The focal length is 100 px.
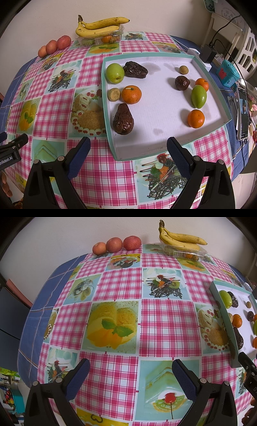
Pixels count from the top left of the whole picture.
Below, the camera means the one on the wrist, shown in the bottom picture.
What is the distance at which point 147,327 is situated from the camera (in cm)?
18.7

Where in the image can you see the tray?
(224, 313)

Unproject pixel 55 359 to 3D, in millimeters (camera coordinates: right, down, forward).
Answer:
(-188, 75, 188)

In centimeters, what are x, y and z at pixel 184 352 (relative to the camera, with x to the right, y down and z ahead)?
(9.9, 4.1, 15.7)

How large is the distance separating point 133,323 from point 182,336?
0.10 meters

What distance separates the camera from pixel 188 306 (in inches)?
7.41

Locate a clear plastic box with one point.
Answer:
(185, 251)

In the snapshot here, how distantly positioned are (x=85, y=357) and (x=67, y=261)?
643 mm

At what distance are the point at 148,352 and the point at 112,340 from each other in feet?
0.23

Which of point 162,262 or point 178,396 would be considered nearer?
point 178,396

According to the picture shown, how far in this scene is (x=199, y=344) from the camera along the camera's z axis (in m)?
0.16

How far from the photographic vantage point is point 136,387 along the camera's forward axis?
0.480 ft

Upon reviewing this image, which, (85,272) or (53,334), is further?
(85,272)

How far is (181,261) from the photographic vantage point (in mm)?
247

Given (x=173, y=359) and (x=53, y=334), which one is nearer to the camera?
(x=173, y=359)

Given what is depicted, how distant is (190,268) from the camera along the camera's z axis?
0.747 ft

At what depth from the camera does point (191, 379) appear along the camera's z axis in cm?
6.3

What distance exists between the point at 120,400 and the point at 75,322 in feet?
0.66

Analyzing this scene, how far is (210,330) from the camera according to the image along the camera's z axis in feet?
0.53
